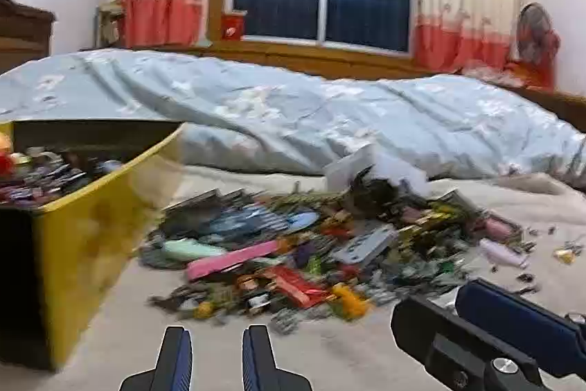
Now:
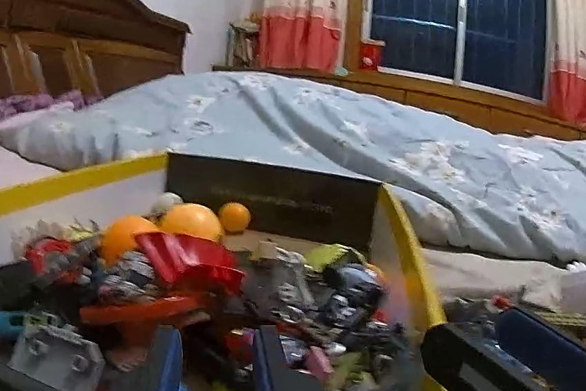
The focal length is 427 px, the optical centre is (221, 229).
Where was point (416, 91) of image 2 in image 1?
[277, 54]
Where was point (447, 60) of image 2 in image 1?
[310, 24]
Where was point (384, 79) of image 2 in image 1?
[245, 46]
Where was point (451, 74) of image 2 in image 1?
[315, 36]
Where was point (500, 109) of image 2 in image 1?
[363, 63]
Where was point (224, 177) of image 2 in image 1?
[57, 136]
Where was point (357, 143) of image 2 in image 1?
[181, 97]
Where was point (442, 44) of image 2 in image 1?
[305, 9]
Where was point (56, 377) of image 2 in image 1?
out of view
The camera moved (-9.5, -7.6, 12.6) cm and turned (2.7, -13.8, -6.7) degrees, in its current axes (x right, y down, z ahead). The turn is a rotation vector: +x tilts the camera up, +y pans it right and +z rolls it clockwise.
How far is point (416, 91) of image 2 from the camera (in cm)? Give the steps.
In image 1: (277, 54)
Lens distortion: too large to triangulate
Estimated depth ≈ 234.0 cm
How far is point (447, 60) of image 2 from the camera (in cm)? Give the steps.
In image 1: (310, 24)
Lens distortion: too large to triangulate
Estimated depth ≈ 245.3 cm
